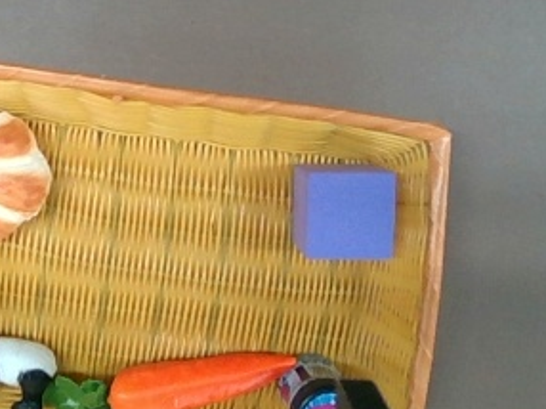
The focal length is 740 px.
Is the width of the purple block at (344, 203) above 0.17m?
No
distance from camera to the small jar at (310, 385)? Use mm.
508mm
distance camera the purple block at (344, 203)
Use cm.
50.5cm
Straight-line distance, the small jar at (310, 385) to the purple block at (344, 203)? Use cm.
12.7cm
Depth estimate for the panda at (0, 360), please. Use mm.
545mm
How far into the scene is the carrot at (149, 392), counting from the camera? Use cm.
54.5cm
